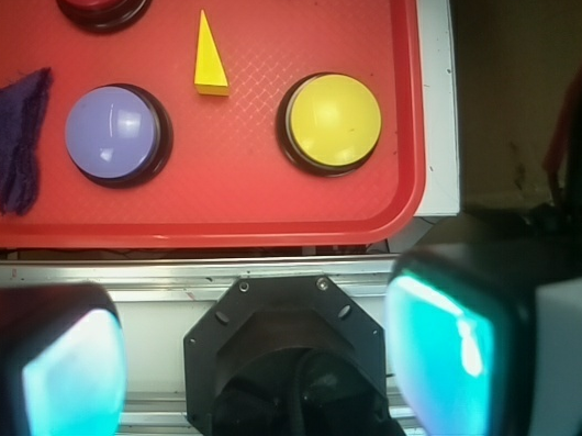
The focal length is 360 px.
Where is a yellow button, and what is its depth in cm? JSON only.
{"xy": [331, 123], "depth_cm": 28.1}
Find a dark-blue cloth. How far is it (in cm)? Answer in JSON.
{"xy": [13, 134], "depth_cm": 29.4}
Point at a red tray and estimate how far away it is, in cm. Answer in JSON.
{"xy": [253, 222], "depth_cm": 30.4}
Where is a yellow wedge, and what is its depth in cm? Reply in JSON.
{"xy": [210, 57], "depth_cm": 28.5}
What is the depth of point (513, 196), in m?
0.299
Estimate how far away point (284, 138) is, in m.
0.297
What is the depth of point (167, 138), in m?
0.297
